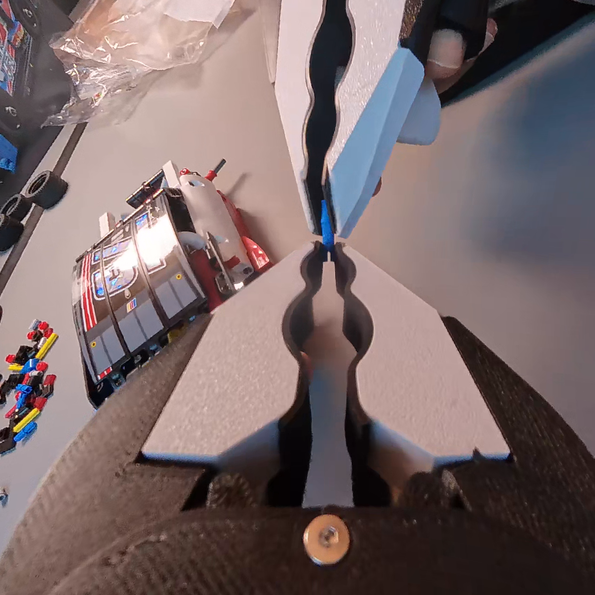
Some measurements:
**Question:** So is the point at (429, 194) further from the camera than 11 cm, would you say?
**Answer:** yes

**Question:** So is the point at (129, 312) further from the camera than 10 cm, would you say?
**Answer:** yes

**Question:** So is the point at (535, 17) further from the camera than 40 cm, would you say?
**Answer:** no

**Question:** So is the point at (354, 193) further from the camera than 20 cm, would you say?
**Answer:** no

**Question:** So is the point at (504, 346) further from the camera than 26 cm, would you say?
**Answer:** no

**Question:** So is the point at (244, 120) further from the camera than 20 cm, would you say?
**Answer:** yes

